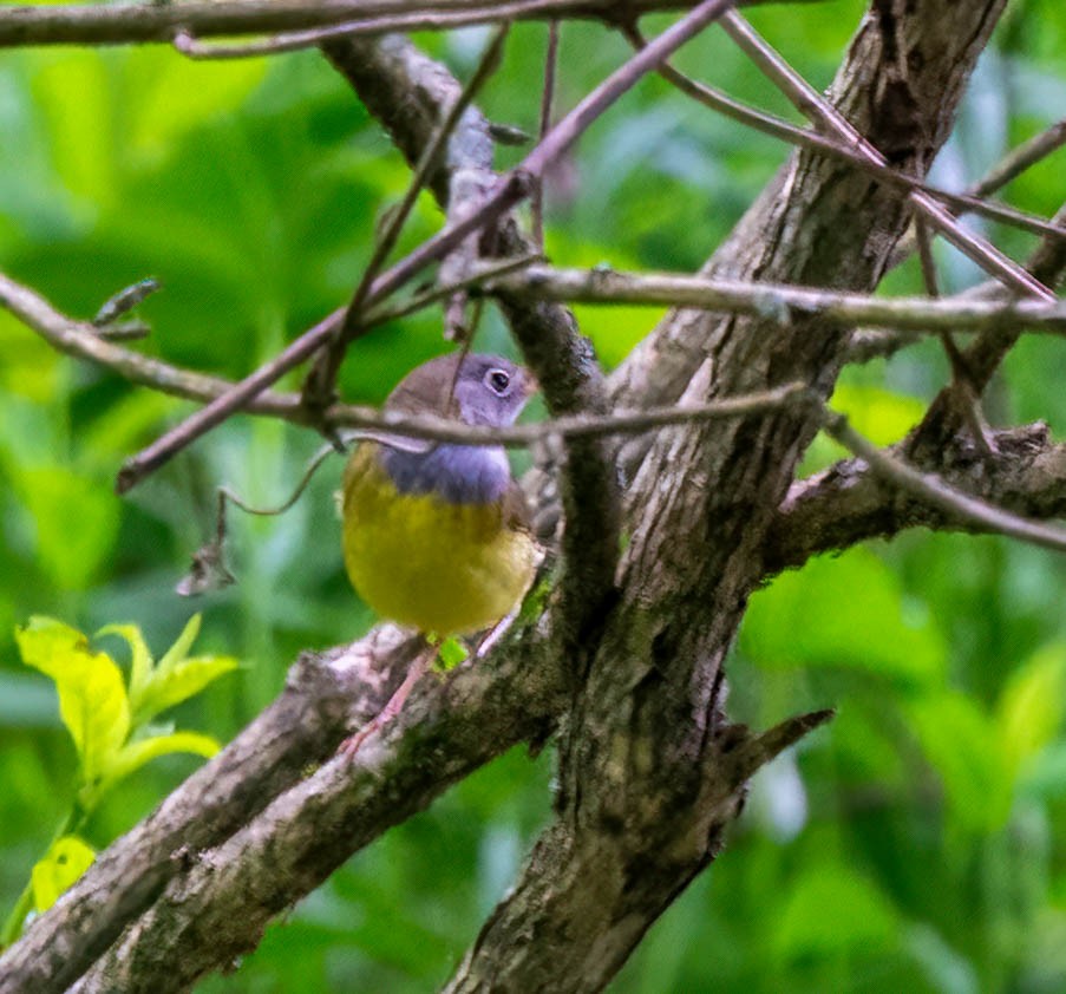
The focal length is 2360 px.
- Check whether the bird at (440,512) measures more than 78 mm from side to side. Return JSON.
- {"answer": false}
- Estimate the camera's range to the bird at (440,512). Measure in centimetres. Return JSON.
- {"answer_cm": 59.6}
